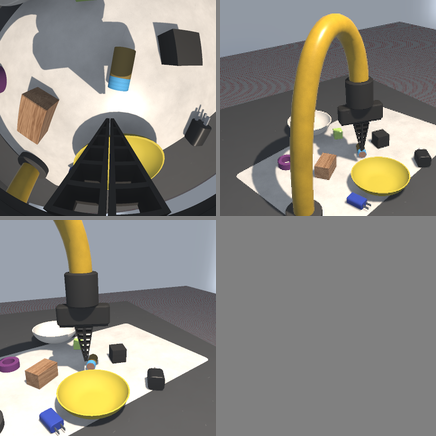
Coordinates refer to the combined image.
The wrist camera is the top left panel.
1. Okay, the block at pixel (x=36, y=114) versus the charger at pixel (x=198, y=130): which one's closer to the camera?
block
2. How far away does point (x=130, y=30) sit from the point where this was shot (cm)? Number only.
11.8
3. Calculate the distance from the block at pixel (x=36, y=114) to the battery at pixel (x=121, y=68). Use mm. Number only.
117
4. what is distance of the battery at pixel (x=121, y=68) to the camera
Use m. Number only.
0.115
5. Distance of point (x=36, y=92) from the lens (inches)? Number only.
5.2
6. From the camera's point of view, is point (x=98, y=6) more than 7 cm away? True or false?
True
